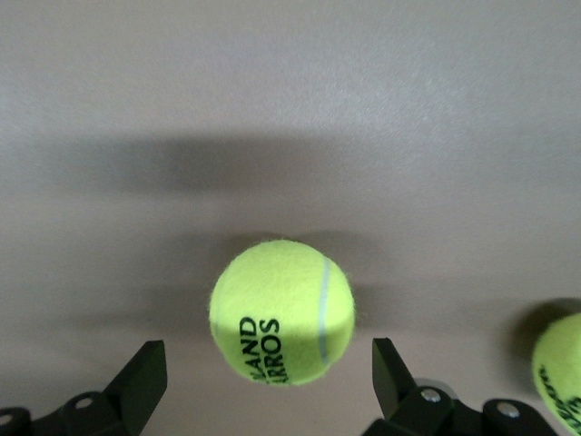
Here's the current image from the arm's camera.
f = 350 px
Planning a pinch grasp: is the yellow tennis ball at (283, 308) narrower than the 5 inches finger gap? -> yep
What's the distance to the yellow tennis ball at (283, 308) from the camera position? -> 6 inches
